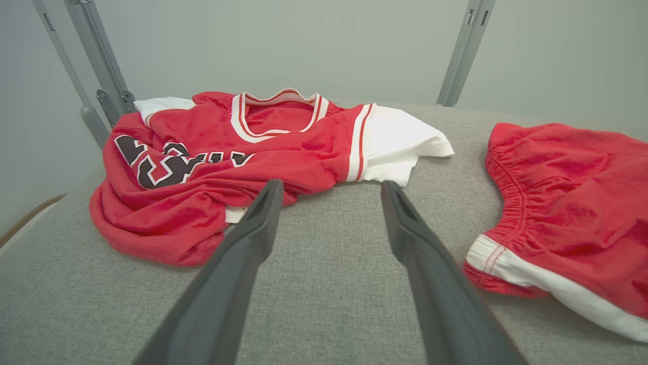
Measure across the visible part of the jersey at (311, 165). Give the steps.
True size ≈ 33.1 cm
Opposite edges: (96, 190), (452, 149)
Size in the image = sqrt((452 - 96)^2 + (190 - 149)^2) = 358 px
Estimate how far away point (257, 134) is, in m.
0.279
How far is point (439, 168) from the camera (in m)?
0.257
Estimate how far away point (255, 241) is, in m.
0.078
